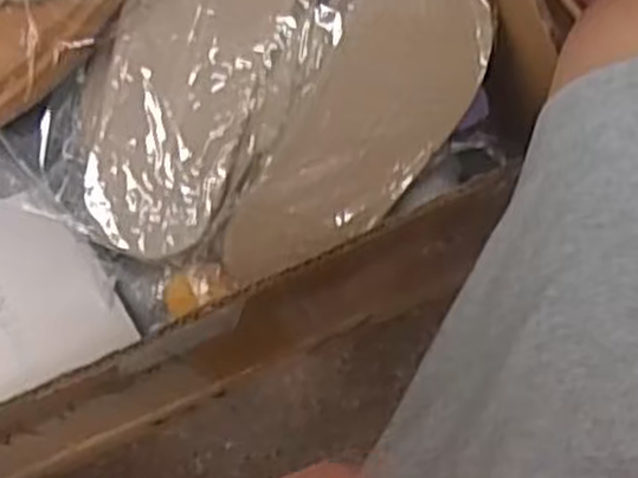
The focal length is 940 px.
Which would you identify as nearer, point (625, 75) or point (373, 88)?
point (625, 75)

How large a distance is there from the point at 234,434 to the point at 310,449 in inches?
3.04

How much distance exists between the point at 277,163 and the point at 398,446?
201 mm

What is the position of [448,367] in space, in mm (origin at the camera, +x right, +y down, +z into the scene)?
(67, 66, 487)

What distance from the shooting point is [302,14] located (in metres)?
0.592

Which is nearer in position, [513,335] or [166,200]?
[513,335]

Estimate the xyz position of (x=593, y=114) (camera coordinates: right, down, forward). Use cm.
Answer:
(11.5, -5.2, 38.9)

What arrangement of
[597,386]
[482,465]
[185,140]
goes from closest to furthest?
1. [597,386]
2. [482,465]
3. [185,140]

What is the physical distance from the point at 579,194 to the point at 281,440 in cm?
62.7

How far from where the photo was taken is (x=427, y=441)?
1.578 ft

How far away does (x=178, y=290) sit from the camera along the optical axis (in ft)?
2.271

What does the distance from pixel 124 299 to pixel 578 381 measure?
1.354 feet

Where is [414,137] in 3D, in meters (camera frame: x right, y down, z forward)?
(0.064, -0.068, 0.628)

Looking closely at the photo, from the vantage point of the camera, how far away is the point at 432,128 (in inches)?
24.77

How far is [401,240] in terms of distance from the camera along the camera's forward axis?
582 millimetres

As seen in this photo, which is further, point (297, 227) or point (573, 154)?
point (297, 227)

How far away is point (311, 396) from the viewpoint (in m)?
0.950

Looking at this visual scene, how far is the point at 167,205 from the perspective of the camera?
1.953 ft

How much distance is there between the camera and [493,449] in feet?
1.346

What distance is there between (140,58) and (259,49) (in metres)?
0.074

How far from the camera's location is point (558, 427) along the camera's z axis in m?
0.373

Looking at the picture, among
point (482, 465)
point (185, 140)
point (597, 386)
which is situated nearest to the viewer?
point (597, 386)
